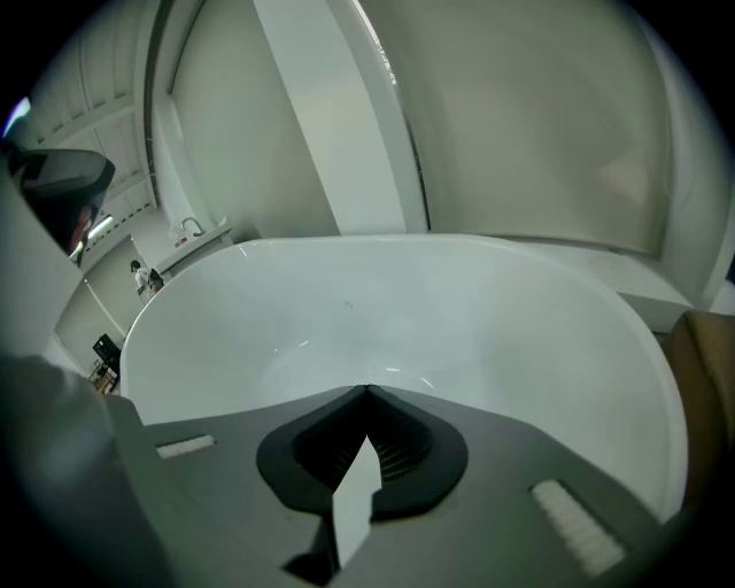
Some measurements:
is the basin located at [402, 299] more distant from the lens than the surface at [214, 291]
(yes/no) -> No.
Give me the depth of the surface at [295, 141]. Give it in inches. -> 20.0 in.
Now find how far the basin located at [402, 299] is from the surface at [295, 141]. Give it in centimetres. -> 70.8 cm.
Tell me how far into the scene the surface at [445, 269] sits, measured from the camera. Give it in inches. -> 13.3 in.
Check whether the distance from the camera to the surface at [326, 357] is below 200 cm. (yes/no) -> Yes.
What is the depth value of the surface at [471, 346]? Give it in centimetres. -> 36.2 cm.
